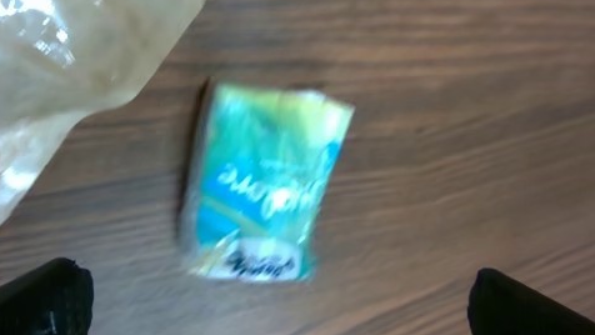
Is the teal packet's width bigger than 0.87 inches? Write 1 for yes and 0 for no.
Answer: 1
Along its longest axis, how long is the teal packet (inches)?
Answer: ~2.7 inches
